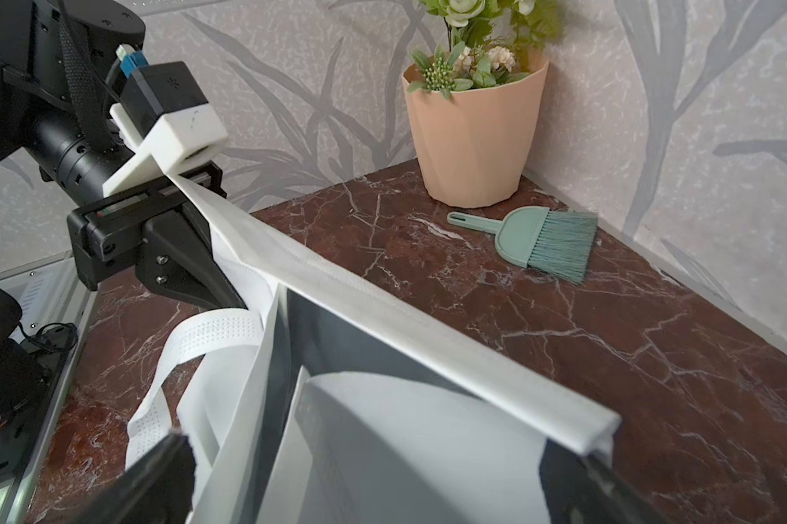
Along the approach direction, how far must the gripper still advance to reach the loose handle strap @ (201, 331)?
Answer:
114 mm
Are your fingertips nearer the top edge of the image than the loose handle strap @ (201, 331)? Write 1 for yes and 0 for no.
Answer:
0
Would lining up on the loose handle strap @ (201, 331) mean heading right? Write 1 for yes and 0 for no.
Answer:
0
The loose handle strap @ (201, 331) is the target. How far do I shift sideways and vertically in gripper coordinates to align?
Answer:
100 mm to the left / 61 mm down
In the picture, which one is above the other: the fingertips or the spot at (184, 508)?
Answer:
the fingertips
